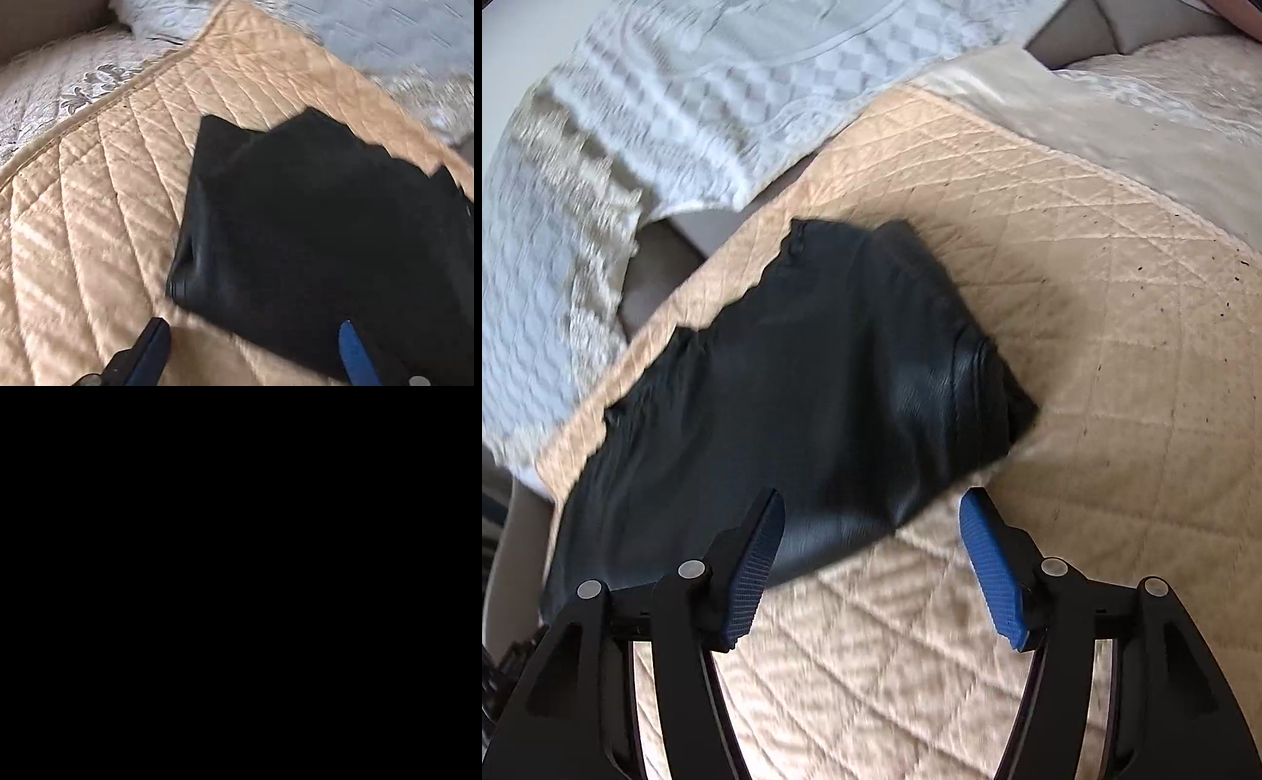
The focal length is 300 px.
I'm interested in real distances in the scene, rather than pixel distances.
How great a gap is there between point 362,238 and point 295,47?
272 mm

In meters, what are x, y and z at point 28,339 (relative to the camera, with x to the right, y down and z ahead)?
(-0.080, 0.050, 0.082)

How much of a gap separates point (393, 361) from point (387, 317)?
0.231 ft

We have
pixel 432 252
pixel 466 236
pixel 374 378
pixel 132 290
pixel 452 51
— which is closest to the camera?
pixel 374 378

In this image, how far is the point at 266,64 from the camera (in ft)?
1.13

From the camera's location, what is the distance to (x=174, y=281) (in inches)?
4.74

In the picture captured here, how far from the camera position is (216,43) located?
1.093ft

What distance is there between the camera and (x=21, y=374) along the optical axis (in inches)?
2.82

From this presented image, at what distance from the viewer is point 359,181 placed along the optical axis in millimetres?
208

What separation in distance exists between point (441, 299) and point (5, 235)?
25.2cm

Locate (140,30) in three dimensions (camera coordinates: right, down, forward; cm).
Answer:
(-14.4, -24.8, 38.5)

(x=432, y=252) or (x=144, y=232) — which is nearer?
(x=144, y=232)

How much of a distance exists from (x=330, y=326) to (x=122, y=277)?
0.10 meters

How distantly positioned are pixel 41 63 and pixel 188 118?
19.4 cm

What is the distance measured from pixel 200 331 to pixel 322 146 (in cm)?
17.0

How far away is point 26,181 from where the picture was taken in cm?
13.2

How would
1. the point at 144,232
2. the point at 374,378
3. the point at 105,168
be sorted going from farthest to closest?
the point at 105,168, the point at 144,232, the point at 374,378

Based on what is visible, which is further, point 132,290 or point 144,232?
point 144,232

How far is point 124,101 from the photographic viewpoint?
0.22 m

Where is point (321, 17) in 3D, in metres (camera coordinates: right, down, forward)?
(0.109, -0.245, 0.347)

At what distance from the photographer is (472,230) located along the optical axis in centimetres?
26.2

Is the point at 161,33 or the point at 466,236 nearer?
the point at 466,236

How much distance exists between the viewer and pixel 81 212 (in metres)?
0.13
